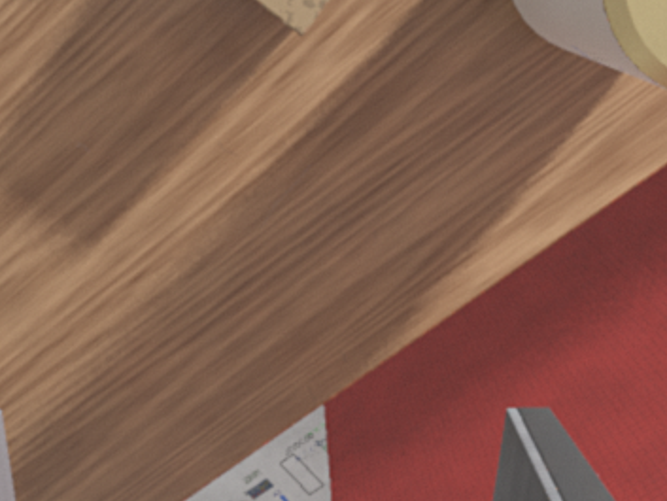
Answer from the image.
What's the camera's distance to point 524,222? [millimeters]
The camera is 355 mm from point 524,222.
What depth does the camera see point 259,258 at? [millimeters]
The depth is 354 mm.
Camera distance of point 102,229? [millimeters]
Roughly 347 mm.
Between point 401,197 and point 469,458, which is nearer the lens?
The nearer one is point 401,197.
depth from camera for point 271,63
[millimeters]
328 mm.
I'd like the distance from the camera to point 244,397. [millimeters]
Estimated at 377 mm.
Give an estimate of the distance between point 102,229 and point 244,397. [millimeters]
Estimated: 98 mm.
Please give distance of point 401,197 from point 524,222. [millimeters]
Roughly 52 mm.
